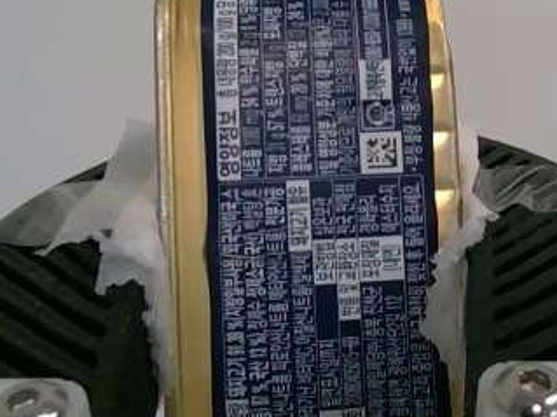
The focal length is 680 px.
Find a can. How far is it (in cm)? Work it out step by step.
Position in the image: (309, 145)
Edge pixels: (165, 242), (450, 233)
Apparent span = sqrt((450 - 165)**2 + (242 - 233)**2) = 285 px
True span ~ 4.1 cm
Depth = focal length * true span / apparent span = 680 * 4.1 / 285 = 9.8 cm
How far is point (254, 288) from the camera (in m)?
0.098
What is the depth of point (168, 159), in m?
0.098
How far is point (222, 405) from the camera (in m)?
0.097
